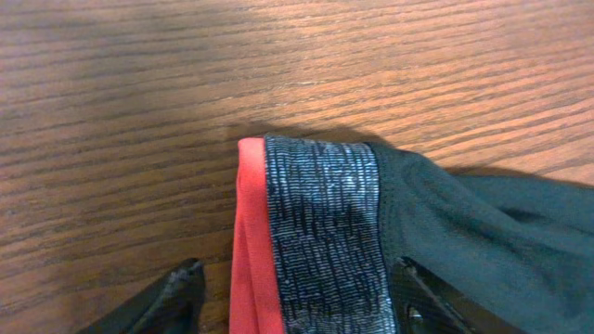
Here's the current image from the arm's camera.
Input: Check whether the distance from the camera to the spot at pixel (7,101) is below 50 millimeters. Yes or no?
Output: No
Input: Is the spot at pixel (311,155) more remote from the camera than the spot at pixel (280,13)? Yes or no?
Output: No
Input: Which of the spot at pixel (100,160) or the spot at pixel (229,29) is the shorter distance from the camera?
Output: spot at pixel (100,160)
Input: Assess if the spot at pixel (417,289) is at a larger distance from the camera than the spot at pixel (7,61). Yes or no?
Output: No
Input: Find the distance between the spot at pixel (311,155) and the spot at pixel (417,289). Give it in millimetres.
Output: 56
